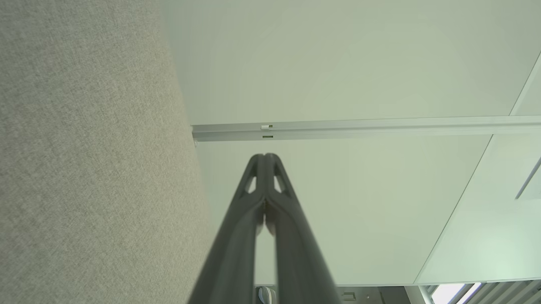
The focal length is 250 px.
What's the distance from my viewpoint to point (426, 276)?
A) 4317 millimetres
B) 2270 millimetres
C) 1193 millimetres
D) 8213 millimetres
C
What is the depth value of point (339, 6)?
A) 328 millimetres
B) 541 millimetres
B
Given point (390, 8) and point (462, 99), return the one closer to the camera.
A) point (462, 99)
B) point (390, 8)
B
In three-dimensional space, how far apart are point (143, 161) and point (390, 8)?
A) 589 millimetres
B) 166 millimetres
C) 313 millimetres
A
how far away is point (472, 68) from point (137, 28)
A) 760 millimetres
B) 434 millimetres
A
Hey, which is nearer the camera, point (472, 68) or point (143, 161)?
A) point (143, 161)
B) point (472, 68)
A
